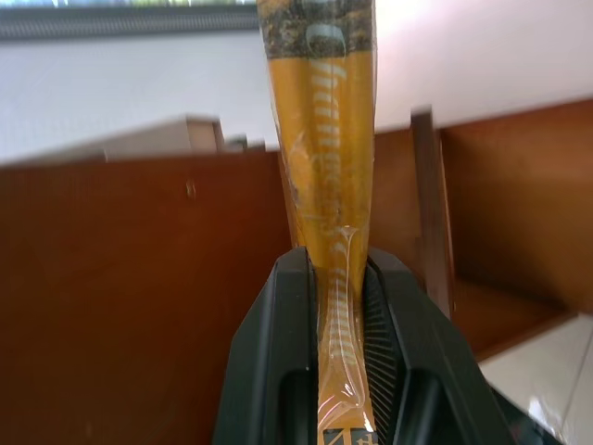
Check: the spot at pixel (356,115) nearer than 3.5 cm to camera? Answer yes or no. No.
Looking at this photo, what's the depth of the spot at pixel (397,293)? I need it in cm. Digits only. 7.0
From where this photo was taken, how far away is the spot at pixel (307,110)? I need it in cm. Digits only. 6.6
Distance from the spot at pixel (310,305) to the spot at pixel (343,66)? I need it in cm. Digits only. 4.3
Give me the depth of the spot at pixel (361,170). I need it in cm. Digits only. 6.9
